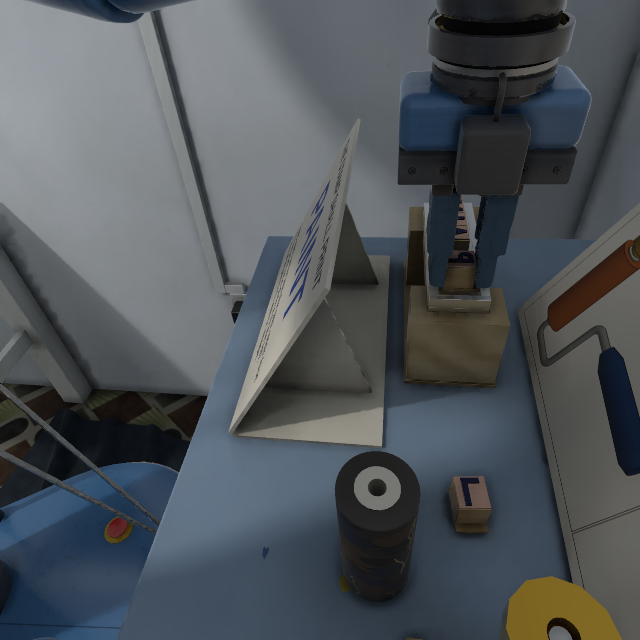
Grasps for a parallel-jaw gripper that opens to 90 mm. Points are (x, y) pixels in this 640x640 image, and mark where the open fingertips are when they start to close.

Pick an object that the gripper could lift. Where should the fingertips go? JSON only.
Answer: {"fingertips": [[317, 512], [438, 521]]}

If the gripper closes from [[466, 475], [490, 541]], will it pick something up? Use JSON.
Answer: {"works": true}

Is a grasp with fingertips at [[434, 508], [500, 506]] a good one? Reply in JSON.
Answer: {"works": false, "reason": "blocked"}

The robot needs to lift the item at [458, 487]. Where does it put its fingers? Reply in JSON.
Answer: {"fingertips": [[436, 495], [499, 519]]}

